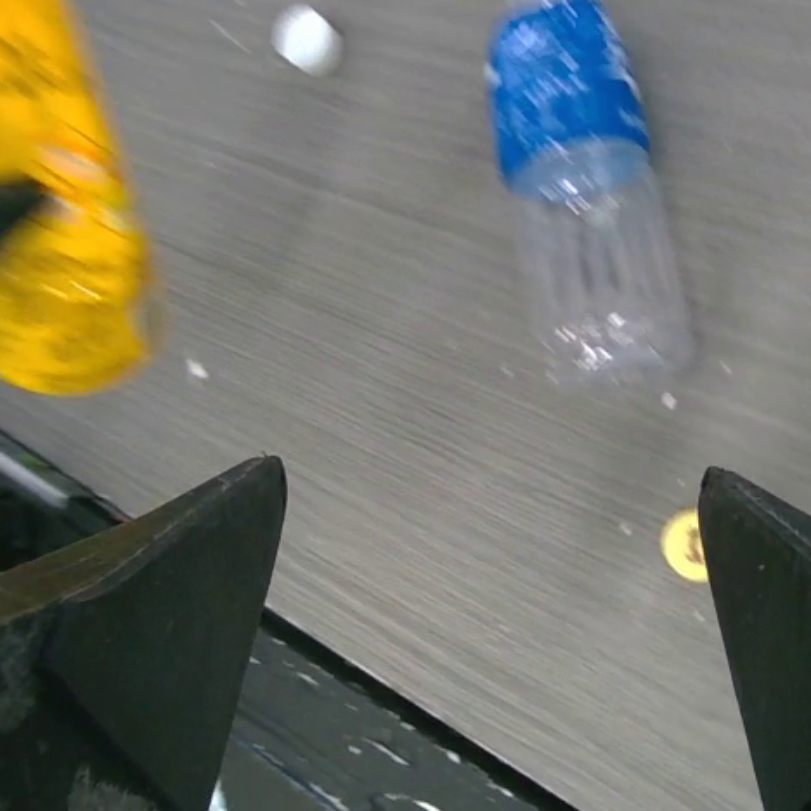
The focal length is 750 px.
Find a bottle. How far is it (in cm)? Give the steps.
Pixel: (570, 136)
Edges: (513, 195), (650, 165)
Apparent size = √((650 − 513)² + (195 − 165)²) = 140 px
True size ≈ 6.0 cm
Depth = focal length × true size ÷ apparent size = 750 × 6.0 ÷ 140 = 32.1 cm
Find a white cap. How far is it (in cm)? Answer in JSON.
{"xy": [305, 38], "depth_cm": 41.8}
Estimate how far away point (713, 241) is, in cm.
34.3
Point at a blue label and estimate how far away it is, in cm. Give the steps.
Pixel: (560, 82)
Edges: (491, 98), (630, 68)
Apparent size = √((630 − 491)² + (98 − 68)²) = 142 px
True size ≈ 6.1 cm
Depth = focal length × true size ÷ apparent size = 750 × 6.1 ÷ 142 = 32.2 cm
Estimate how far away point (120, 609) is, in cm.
8.6
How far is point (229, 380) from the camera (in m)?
0.437
